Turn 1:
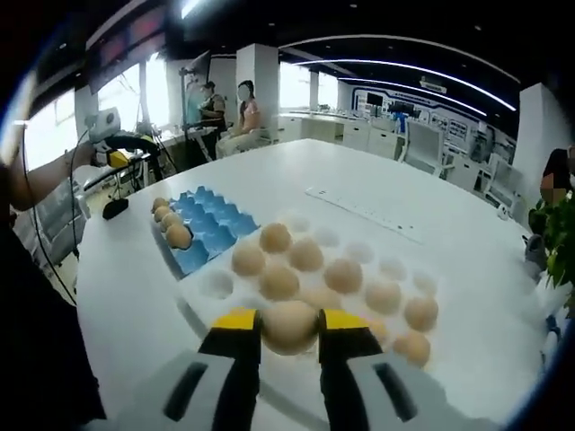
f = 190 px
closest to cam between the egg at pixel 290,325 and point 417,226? egg at pixel 290,325
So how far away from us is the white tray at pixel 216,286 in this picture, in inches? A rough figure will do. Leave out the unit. 8
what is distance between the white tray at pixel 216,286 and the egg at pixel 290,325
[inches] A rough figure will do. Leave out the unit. 5
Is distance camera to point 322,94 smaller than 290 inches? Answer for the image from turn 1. yes
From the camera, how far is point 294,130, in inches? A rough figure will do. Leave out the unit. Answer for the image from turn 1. 117
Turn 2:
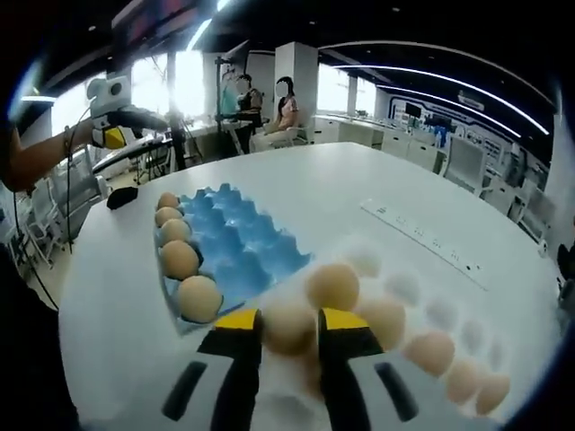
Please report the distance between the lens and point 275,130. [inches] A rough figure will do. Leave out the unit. 77
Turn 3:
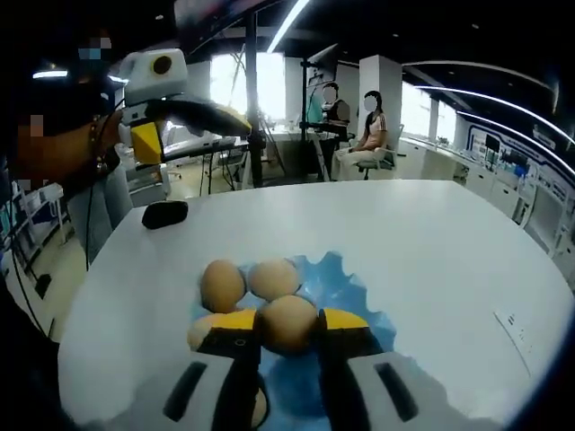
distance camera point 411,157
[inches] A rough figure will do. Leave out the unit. 94
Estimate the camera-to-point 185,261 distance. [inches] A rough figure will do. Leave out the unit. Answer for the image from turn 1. 9
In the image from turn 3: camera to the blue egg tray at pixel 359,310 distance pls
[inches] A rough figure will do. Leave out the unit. 5
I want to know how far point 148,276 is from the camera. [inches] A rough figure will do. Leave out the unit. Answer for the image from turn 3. 7
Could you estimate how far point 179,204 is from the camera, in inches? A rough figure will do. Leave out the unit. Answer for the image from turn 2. 10
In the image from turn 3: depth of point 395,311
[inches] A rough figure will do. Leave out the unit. 6
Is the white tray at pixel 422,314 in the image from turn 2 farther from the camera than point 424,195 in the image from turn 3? no
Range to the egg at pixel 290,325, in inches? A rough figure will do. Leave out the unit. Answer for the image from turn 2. 4
